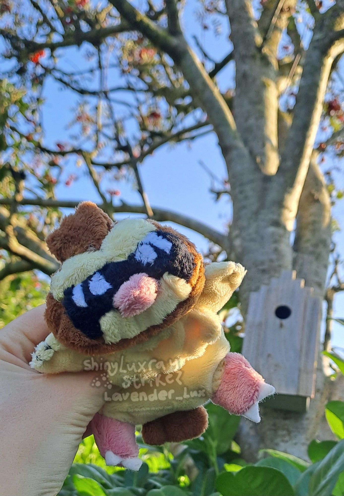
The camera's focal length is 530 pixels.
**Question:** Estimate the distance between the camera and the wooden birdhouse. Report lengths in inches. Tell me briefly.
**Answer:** Its depth is about 40.7 in.

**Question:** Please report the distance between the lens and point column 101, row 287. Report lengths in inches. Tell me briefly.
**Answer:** The depth is 20.5 in.

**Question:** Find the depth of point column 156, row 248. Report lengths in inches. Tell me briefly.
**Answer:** It's 20.8 in away.

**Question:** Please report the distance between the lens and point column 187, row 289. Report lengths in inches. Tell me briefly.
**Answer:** Around 20.7 in.

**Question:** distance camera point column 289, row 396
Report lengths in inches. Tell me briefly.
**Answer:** Somewhere near 40.0 in.

